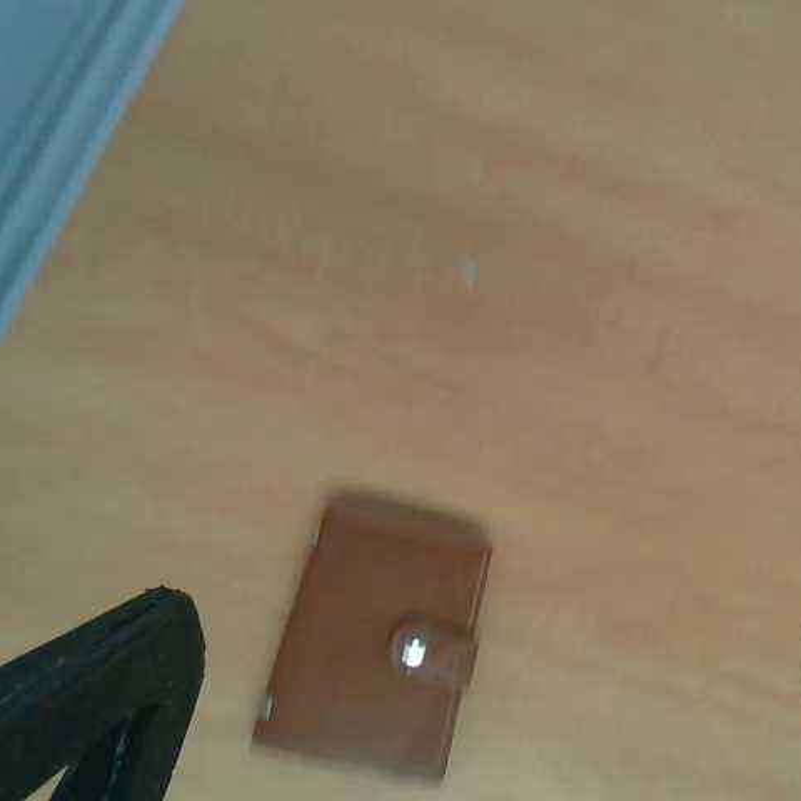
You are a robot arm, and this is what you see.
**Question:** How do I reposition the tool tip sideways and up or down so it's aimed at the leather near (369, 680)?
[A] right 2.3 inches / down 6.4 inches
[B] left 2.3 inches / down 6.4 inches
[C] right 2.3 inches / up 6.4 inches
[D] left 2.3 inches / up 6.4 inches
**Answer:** [B] left 2.3 inches / down 6.4 inches

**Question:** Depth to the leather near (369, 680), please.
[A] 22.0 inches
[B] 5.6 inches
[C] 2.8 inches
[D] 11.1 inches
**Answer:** [D] 11.1 inches

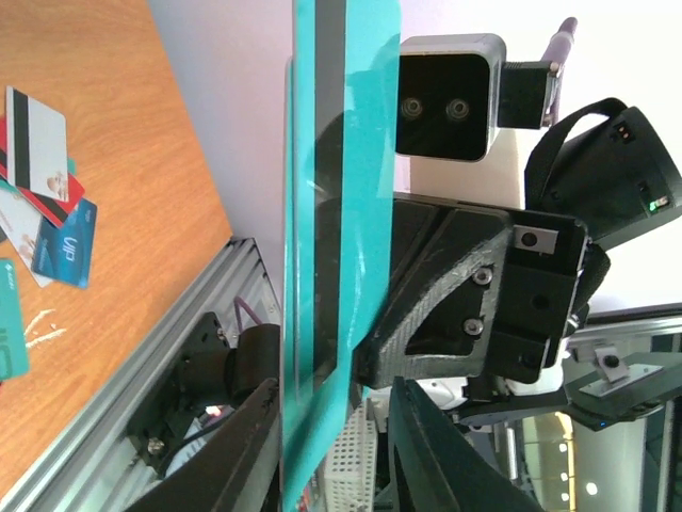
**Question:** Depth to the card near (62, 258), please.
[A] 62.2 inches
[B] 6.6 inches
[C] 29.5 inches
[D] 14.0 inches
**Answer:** [D] 14.0 inches

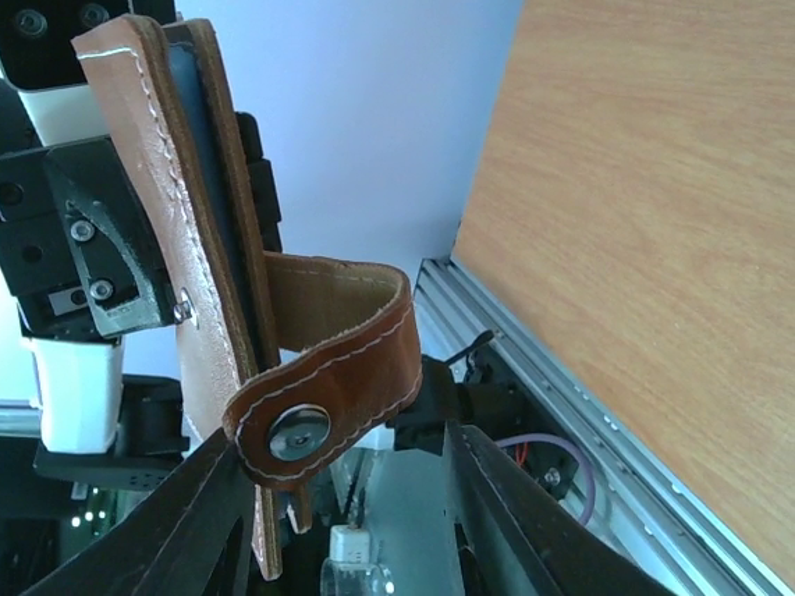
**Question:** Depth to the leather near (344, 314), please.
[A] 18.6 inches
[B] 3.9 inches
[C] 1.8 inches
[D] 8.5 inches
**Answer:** [B] 3.9 inches

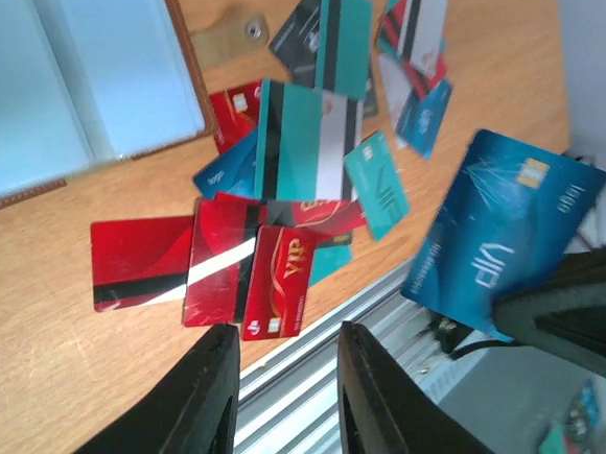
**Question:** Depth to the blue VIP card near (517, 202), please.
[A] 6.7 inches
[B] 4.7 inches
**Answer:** [A] 6.7 inches

